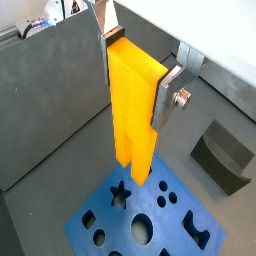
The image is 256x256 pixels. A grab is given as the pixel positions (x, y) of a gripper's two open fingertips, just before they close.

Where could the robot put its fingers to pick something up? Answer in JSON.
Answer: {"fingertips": [[230, 164], [238, 201]]}

